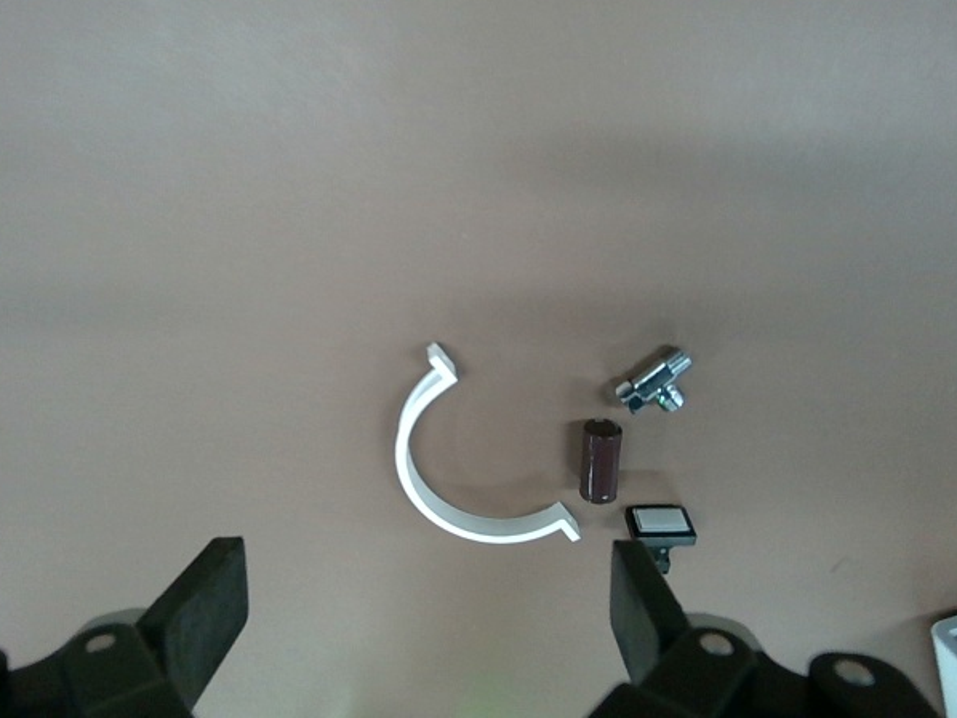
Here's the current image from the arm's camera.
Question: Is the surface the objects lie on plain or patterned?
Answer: The surface is plain, with no obvious pattern.

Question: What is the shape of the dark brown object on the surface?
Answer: It is shaped like a cylinder.

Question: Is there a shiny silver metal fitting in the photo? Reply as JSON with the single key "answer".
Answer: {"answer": "yes"}

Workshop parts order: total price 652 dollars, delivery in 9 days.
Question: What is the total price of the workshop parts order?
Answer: 652 dollars

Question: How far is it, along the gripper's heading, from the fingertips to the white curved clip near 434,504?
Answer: Approx. 328 mm.

